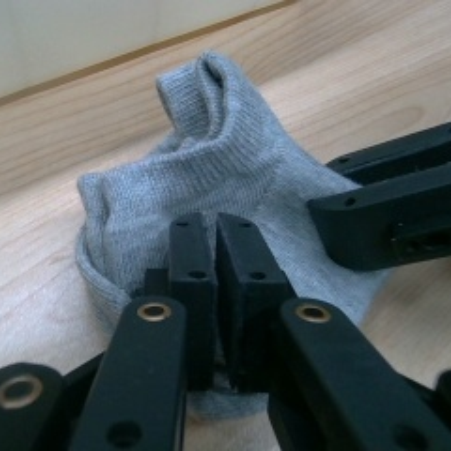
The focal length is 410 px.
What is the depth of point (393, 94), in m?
0.18
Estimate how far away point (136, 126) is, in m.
0.15
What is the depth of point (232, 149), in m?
0.09
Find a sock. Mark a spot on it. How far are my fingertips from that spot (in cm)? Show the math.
Where the fingertips would meet: at (205, 252), depth ≈ 11.4 cm
Sock: at (215, 158), depth ≈ 9.1 cm
Ahead = object depth − fingertip depth = 9.1 − 11.4 = -2.3 cm
Right of the fingertips ≈ 0.0 cm
Down from the fingertips ≈ -2.2 cm
Distance = √(ahead² + right² + down²) = √((-2.3)² + 0.0² + (-2.2)²) = 3.2 cm
